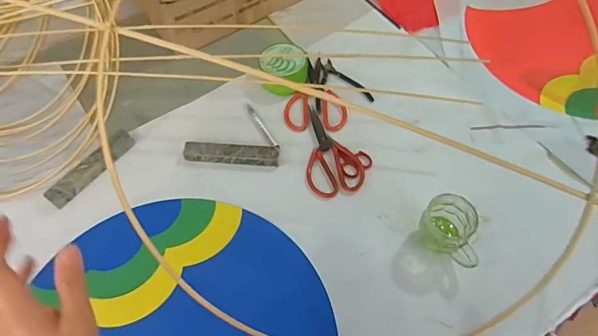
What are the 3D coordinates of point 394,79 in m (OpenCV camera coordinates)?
(0.218, -0.203, 0.949)

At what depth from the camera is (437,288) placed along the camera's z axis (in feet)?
2.192

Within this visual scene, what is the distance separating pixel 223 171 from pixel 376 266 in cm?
32.5

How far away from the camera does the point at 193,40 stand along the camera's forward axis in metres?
0.918

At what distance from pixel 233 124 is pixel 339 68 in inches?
12.15

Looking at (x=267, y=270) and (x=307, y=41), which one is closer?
(x=267, y=270)

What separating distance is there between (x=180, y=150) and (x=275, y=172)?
191 millimetres

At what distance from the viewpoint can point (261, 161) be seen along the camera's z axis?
0.784m

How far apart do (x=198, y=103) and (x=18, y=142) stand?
1.149ft

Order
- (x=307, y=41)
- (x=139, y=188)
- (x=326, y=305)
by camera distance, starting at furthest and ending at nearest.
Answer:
1. (x=307, y=41)
2. (x=139, y=188)
3. (x=326, y=305)

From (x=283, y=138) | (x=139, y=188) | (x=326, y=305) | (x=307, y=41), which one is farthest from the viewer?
(x=307, y=41)

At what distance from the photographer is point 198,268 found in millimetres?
698

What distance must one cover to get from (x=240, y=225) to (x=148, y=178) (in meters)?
0.194

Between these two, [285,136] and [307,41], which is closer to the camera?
[285,136]

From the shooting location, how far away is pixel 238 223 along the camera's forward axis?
2.396ft

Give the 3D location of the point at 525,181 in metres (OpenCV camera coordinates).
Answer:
(0.426, 0.025, 0.780)

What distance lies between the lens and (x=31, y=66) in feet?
2.620

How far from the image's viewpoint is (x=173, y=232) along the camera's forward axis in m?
0.714

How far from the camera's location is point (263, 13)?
100.6cm

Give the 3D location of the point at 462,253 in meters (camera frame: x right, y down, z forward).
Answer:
(0.253, 0.133, 0.641)

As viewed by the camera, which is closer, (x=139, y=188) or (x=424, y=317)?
(x=424, y=317)

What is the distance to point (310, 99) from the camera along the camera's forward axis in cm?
87.2

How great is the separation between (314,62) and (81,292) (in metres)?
0.712
